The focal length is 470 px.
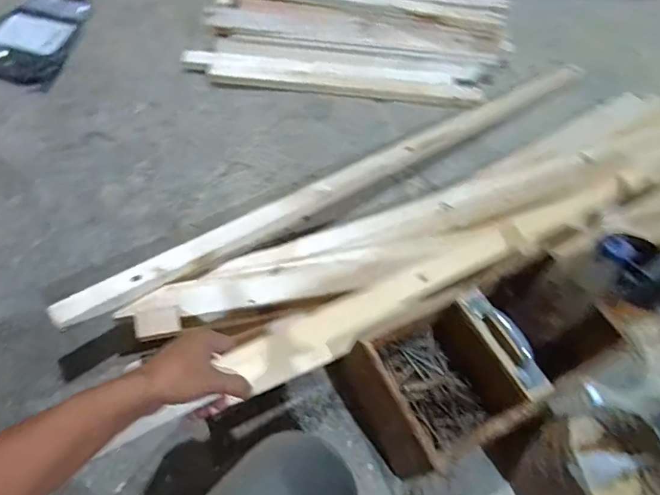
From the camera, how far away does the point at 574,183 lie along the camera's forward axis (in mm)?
883

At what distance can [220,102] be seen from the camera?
0.979m

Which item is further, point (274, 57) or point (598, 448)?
point (274, 57)

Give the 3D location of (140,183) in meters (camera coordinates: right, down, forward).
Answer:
(-0.342, -0.115, 0.832)

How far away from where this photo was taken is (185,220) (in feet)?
2.568

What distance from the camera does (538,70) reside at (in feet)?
3.755

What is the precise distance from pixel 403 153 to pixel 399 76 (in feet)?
0.960

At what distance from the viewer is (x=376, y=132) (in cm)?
96.1

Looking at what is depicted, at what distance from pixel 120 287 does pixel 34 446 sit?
0.964 ft

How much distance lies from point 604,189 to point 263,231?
0.572 metres

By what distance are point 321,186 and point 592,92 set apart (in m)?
0.756

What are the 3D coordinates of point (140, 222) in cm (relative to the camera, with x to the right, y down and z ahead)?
(-32.2, -4.3, 78.5)

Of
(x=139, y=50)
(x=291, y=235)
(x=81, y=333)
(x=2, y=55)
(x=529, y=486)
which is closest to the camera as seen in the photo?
(x=529, y=486)

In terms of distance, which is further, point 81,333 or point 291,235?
point 291,235

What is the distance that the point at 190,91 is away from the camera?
38.57 inches

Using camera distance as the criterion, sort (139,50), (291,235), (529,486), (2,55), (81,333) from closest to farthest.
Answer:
(529,486) → (81,333) → (291,235) → (2,55) → (139,50)

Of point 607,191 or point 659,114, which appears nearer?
point 607,191

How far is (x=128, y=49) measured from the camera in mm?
1081

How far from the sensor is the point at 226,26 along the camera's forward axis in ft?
3.308

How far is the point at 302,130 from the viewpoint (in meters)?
0.947

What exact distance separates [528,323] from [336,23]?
781mm

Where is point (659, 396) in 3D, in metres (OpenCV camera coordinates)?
(0.494, 0.225, 0.752)

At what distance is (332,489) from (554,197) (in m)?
0.633
